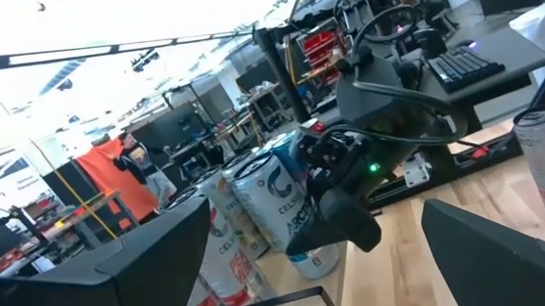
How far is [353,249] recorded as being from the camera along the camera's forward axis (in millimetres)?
636

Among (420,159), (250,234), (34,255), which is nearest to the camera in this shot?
(250,234)

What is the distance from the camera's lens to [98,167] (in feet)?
15.065

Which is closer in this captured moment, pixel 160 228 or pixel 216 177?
pixel 160 228

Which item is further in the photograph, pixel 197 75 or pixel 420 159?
pixel 197 75

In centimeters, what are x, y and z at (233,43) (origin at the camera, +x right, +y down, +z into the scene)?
(-63.3, -179.4, 524.1)

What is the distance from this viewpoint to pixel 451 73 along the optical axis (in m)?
0.970

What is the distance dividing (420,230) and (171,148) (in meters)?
4.349

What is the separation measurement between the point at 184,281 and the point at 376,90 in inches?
9.26

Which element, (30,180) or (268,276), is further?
(30,180)

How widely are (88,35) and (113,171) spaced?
1894 mm

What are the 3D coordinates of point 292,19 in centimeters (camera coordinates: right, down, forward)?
(7.4, -49.5, 117.2)

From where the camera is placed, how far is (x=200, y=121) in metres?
4.659

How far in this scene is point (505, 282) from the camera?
6.9 centimetres

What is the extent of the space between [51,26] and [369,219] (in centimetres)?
417.0

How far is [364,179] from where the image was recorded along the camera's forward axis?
33.3 cm

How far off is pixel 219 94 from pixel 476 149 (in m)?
4.825

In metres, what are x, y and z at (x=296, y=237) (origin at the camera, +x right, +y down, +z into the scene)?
(0.028, 0.094, 0.350)

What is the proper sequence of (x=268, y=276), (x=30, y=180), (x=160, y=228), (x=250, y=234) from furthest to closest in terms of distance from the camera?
(x=30, y=180) > (x=250, y=234) > (x=268, y=276) > (x=160, y=228)

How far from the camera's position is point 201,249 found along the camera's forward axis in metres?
0.098

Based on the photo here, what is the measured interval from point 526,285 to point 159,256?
81 mm

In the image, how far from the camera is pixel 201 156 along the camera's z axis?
4568 millimetres

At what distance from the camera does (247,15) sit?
4.961m
